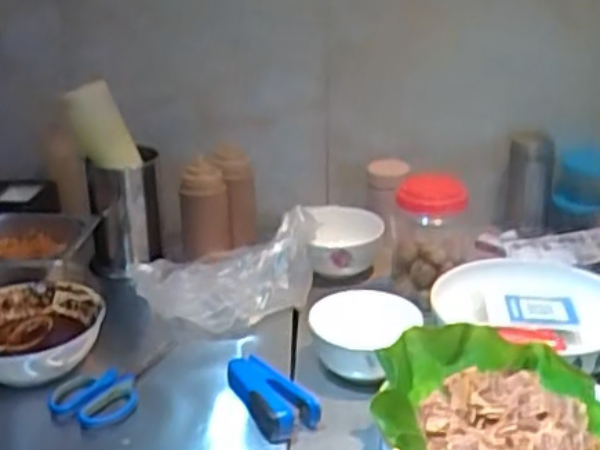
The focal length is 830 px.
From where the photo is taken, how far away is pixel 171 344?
994 millimetres

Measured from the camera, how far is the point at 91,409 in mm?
870

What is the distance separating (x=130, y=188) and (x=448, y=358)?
1.637ft

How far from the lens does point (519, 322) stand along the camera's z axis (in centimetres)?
100.8

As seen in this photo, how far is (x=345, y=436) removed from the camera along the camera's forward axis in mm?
856

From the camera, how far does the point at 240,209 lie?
3.712 ft

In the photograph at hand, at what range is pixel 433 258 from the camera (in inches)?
42.32

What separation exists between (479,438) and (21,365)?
0.49m

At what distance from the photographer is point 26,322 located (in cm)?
100.3

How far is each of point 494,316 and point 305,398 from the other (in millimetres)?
301

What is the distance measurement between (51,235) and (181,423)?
417 millimetres

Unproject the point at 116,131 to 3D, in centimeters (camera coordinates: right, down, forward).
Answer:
(-25.4, -12.9, 113.1)

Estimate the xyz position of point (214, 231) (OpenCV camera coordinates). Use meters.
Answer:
(-0.124, 0.009, 1.190)

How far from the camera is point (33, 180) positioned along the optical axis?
1.25 meters

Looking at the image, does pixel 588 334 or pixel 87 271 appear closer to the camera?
pixel 588 334

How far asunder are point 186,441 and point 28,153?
1.939ft

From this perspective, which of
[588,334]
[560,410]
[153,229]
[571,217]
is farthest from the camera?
[571,217]

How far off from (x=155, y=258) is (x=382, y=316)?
1.096 feet

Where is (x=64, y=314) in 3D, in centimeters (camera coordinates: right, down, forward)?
(-29.5, 11.1, 101.9)

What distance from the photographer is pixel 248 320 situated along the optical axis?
100.6 cm

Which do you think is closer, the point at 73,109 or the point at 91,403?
the point at 91,403

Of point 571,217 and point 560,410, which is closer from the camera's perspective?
point 560,410

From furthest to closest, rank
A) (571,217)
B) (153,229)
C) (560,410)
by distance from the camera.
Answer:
(571,217)
(153,229)
(560,410)
